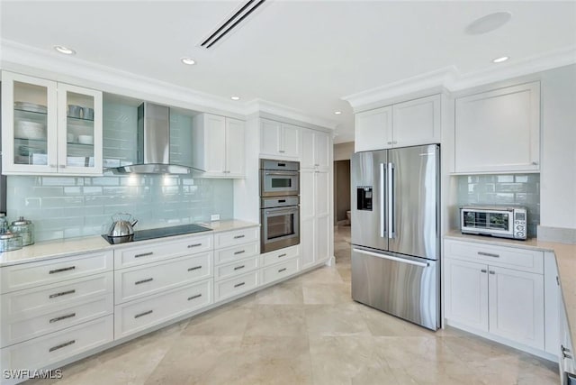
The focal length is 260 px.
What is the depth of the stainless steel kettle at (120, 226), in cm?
256.2
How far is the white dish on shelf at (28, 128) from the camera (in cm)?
217.4
